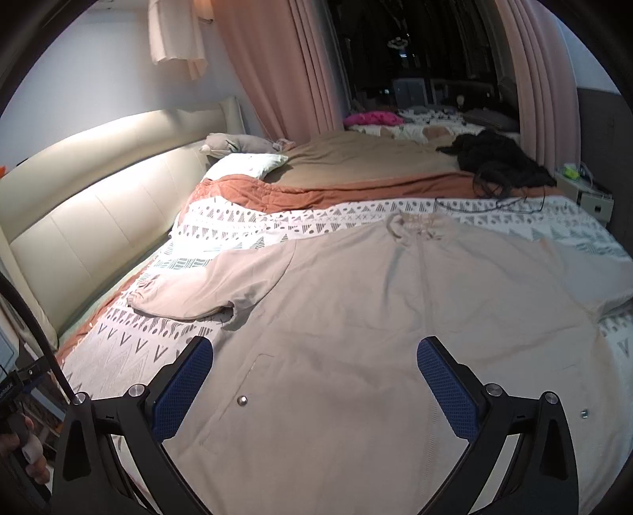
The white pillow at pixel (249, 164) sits 109.2 centimeters from the camera.
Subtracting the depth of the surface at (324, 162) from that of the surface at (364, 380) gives -89.3 centimeters.
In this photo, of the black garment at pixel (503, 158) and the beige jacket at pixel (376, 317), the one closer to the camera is the beige jacket.
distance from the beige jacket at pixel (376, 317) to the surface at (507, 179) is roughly 78.7 centimeters
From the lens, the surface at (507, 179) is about 69.7 centimeters away.
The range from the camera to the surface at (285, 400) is 33.4 centimeters.
